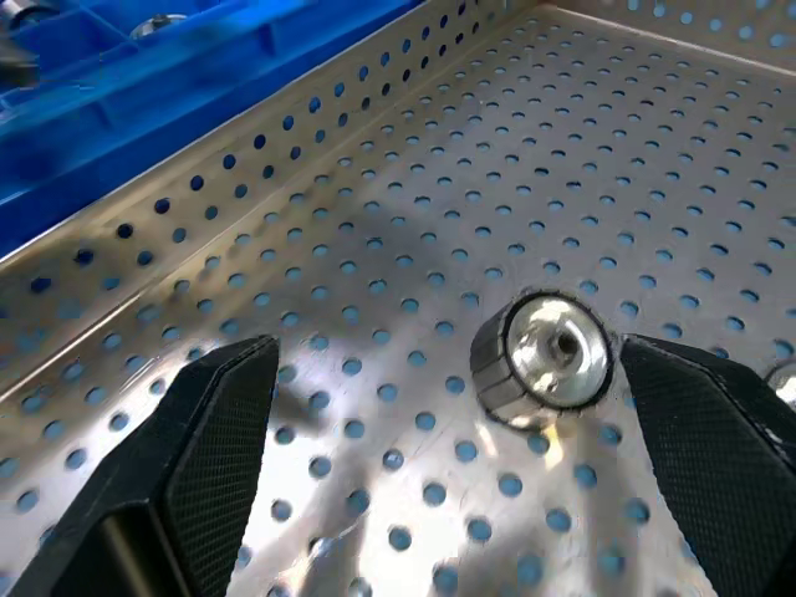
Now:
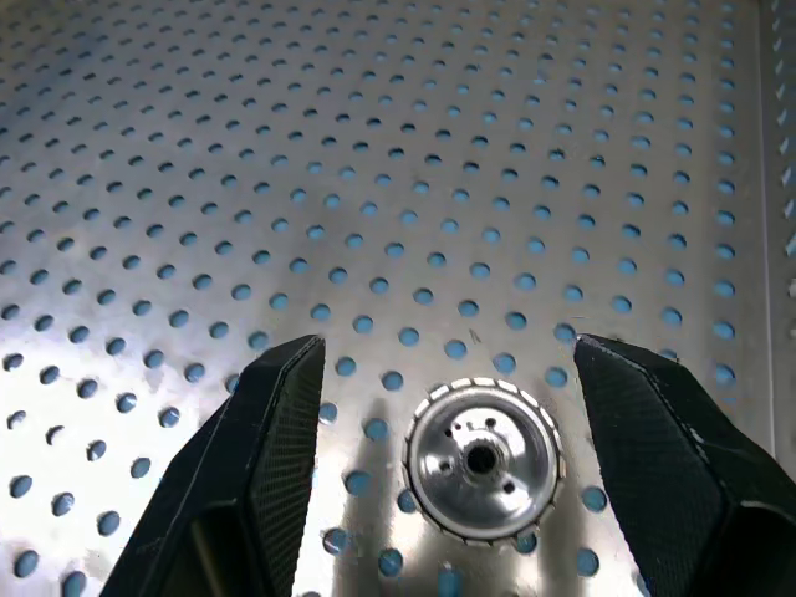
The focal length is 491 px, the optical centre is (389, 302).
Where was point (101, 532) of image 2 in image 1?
out of view
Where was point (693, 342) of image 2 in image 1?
out of view
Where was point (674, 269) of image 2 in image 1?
out of view
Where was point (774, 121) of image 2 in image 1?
out of view
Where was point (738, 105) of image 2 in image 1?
out of view
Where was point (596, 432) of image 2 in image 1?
on the gripper
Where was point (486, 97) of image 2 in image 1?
out of view
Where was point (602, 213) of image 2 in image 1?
out of view
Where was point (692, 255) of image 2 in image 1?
out of view
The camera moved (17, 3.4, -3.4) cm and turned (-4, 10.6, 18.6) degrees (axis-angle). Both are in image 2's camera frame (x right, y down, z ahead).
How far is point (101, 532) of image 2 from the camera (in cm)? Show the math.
In image 1: out of view, so can't triangulate
Depth: about 13.4 cm
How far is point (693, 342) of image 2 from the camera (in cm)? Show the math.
In image 1: out of view, so can't triangulate
Depth: about 14.6 cm
